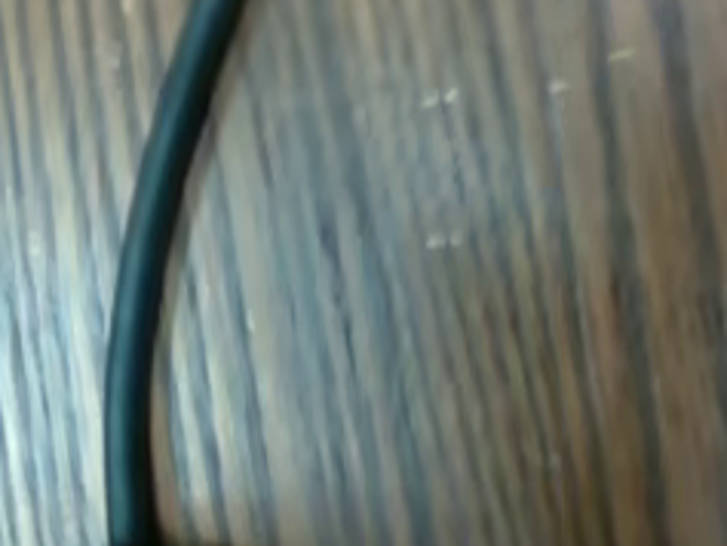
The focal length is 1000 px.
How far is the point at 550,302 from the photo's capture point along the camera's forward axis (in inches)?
3.59

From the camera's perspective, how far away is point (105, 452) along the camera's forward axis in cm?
10.0

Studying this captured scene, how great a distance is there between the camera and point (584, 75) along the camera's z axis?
0.091m

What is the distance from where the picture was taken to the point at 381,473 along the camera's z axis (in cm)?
9.4

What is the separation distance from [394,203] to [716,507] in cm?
3.6

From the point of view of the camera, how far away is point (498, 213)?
0.092 m

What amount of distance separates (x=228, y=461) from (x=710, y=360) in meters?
0.043

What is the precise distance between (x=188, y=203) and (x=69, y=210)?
14 millimetres

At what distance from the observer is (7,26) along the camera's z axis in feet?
0.342

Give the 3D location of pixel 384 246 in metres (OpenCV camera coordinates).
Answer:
(0.002, -0.002, 0.094)

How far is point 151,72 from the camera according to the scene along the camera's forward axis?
10.0 cm

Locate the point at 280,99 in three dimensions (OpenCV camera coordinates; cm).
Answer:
(-0.8, -1.7, 9.7)

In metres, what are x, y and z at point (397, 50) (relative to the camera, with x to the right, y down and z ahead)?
(0.003, -0.021, 0.095)

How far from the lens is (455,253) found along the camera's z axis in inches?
3.66

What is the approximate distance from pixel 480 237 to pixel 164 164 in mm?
31

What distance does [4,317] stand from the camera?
10.3 centimetres
